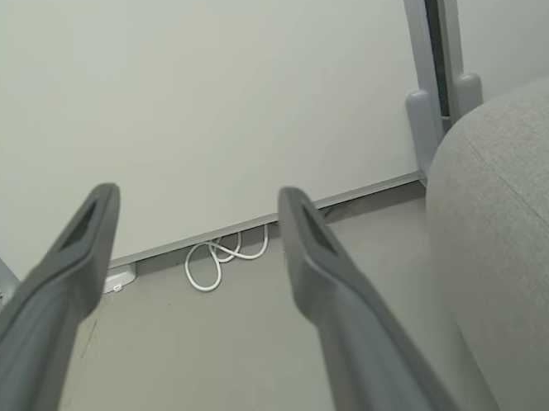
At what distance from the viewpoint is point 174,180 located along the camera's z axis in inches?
30.93

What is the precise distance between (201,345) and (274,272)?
0.20 m

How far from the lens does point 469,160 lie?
16.14 inches

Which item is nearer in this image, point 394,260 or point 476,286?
point 476,286

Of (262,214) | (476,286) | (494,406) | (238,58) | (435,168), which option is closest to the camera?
(476,286)

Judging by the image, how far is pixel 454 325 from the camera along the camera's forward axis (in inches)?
25.56

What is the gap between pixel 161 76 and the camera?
66.3 centimetres

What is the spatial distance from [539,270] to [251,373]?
1.576 ft

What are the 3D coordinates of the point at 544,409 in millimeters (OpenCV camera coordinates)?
(183, 140, 312)

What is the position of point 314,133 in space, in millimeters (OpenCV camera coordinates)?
(70, -133, 758)

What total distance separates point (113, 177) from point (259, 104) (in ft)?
1.05

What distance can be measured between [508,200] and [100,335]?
2.556ft

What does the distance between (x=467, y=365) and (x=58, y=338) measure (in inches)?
24.89

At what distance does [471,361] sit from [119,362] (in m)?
0.58

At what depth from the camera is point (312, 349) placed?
0.68 metres

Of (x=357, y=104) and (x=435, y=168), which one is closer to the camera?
(x=435, y=168)

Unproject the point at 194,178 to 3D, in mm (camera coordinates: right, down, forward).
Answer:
(-159, -53, 788)

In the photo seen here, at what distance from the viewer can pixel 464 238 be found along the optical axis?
400 mm

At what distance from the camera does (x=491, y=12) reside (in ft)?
2.19

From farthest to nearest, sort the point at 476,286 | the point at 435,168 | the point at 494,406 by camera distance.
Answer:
the point at 494,406
the point at 435,168
the point at 476,286

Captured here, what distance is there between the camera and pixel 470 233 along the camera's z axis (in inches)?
15.36

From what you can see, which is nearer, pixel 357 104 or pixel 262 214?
pixel 357 104

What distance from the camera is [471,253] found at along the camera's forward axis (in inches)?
15.42
